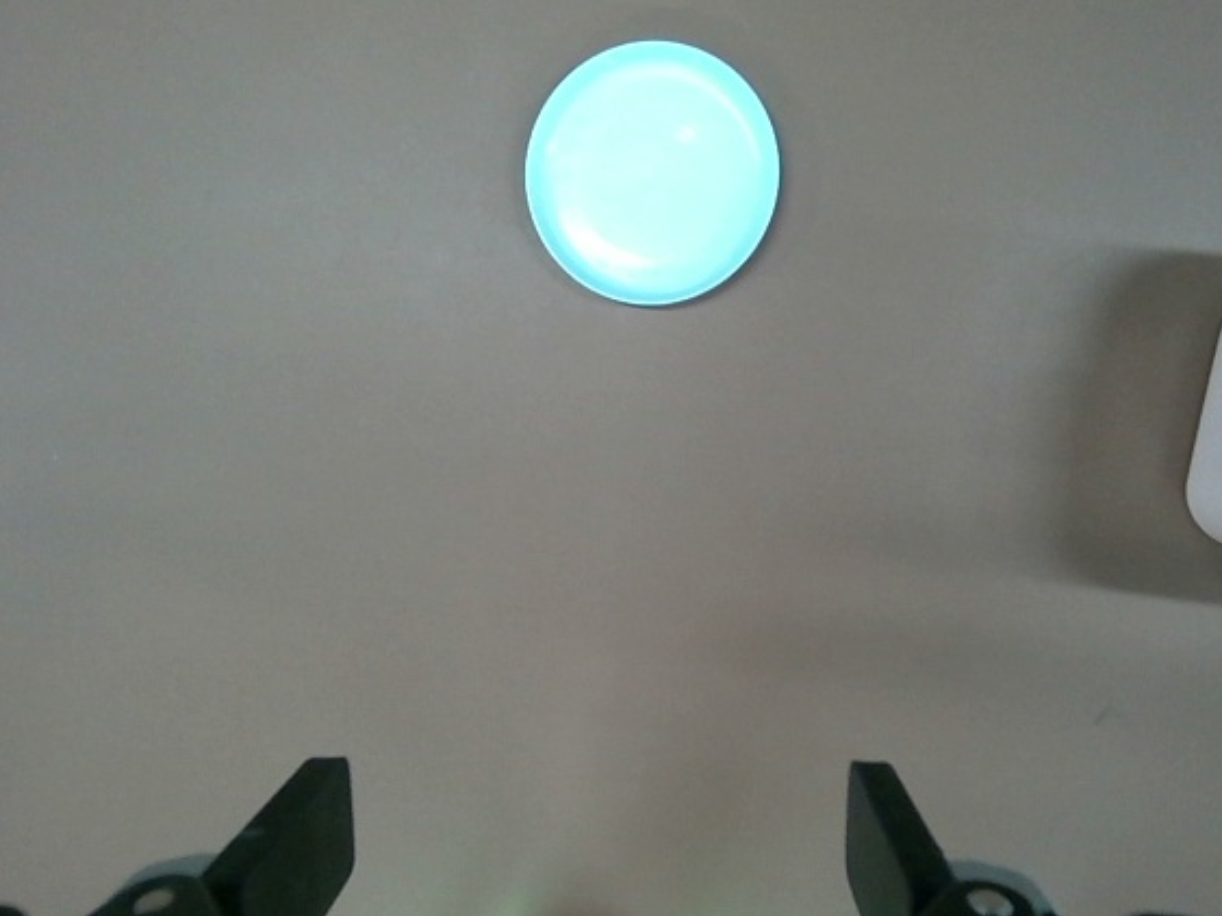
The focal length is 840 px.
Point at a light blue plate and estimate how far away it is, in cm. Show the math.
Position in the image: (652, 166)
Opposite edges: (652, 42), (652, 304)
Size in pixels = 304 − 42 = 262 px
Physical size ≈ 18.5 cm
Distance = focal length × physical size ÷ size in pixels = 840 × 18.5 ÷ 262 = 59.3 cm
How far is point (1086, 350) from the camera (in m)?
0.624
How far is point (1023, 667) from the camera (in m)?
0.664
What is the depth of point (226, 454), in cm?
68.3
